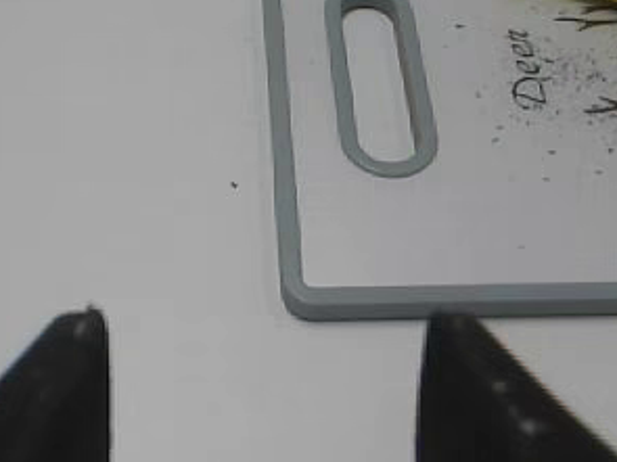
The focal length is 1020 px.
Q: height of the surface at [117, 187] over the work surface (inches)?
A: approximately 0.0 inches
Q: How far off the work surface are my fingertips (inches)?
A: approximately 8.6 inches
